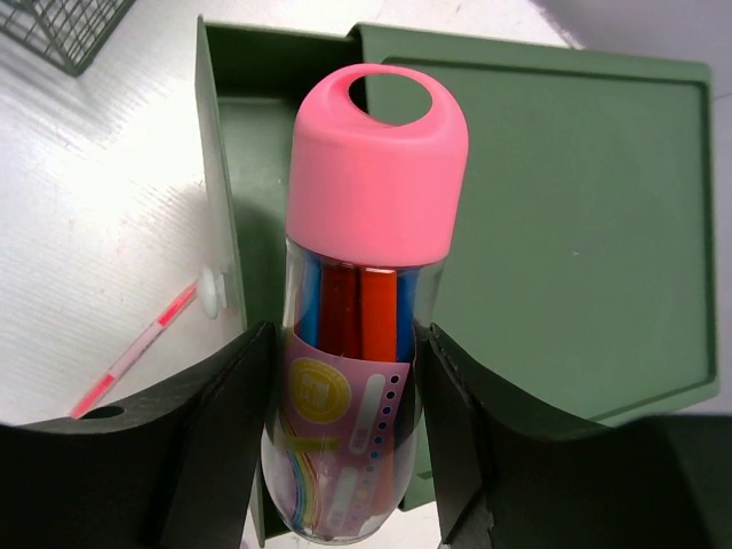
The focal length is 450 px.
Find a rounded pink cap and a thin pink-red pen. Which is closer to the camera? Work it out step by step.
Rounded pink cap: at (374, 185), depth ≈ 10.1 cm
Thin pink-red pen: at (156, 328), depth ≈ 33.5 cm
Depths: 10.1 < 33.5
Closer to the camera: rounded pink cap
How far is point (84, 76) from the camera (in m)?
0.31
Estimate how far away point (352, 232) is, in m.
0.10
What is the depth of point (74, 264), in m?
0.32
